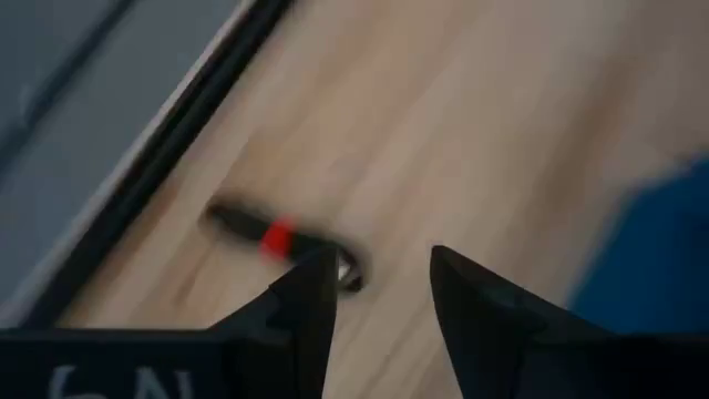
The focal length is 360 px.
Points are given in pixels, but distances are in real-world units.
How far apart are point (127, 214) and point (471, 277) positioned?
0.272 metres

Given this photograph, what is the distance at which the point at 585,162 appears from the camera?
0.264m

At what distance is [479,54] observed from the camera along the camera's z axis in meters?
0.279

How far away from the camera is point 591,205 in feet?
0.853

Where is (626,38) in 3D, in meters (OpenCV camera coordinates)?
(0.210, -0.128, 0.276)

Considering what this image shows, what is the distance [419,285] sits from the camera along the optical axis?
0.843 feet

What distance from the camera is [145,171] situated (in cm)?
27.0

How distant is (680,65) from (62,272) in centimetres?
48.9

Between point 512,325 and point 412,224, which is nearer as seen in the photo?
point 512,325

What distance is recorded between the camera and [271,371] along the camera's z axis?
4.6 cm

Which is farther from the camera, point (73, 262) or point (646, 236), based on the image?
point (73, 262)

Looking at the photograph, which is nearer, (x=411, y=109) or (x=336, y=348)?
(x=336, y=348)

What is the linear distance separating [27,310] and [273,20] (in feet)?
0.930

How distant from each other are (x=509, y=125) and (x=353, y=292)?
0.558 feet

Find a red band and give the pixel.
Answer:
(277, 237)

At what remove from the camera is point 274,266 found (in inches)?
10.33

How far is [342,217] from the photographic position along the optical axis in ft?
0.871

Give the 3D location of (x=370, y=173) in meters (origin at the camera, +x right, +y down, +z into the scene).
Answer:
(0.010, -0.022, 0.269)
